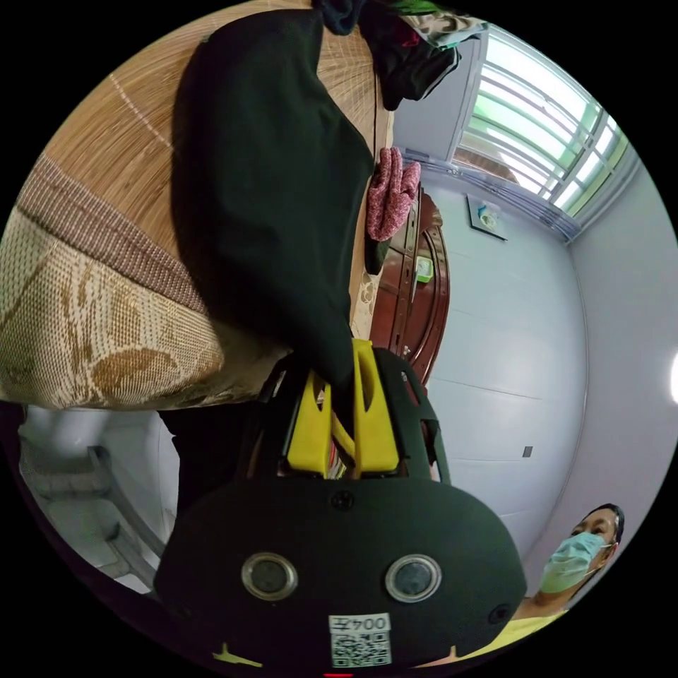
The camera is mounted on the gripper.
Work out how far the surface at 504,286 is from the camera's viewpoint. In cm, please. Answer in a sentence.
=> Seen from the camera, the surface at 504,286 lies at a depth of 183.2 cm.
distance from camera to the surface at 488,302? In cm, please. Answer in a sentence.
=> Along the camera's viewing axis, the surface at 488,302 is 181.0 cm out.
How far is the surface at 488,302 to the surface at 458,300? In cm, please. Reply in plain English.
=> Straight-line distance, the surface at 488,302 to the surface at 458,300: 40.1 cm.
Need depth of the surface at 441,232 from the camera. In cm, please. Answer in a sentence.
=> The surface at 441,232 sits 194.2 cm from the camera.
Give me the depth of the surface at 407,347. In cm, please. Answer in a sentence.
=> The range from the camera to the surface at 407,347 is 168.7 cm.
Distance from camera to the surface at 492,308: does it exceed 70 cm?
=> Yep.
